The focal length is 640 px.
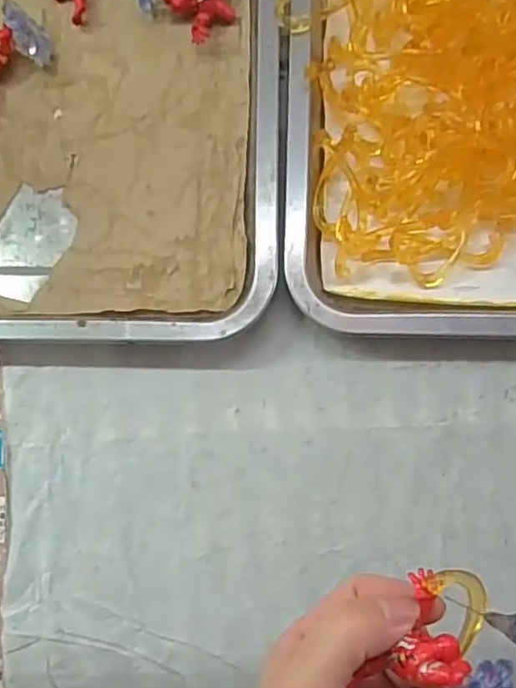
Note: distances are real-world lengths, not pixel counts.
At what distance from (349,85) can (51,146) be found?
167 mm

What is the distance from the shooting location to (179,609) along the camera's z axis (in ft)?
1.005

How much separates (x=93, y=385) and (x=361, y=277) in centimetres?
15.4

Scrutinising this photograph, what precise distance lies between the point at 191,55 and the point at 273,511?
10.13 inches

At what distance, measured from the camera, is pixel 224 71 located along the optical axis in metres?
0.377

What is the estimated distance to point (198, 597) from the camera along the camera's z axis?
0.308 meters

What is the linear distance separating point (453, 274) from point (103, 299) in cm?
18.7

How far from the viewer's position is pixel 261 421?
12.92 inches

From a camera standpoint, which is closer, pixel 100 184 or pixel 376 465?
pixel 376 465

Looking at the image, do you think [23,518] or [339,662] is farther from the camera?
[23,518]

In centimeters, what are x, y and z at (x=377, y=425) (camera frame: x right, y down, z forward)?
(6.2, 4.4, 32.5)

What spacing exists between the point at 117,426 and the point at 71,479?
1.43 inches

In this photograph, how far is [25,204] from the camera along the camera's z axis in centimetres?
36.3

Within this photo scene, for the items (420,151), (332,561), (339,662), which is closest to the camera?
(339,662)

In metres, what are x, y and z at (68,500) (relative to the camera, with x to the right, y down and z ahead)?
(-0.098, 0.082, 0.324)

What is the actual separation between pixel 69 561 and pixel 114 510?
34mm

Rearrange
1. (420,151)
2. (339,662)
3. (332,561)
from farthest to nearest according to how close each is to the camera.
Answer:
1. (420,151)
2. (332,561)
3. (339,662)

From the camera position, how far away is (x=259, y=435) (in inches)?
12.85

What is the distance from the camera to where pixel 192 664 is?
0.301m

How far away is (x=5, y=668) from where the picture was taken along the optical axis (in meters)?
0.305

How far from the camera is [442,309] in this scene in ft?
1.071

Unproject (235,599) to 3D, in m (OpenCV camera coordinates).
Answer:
(-0.012, 0.130, 0.307)
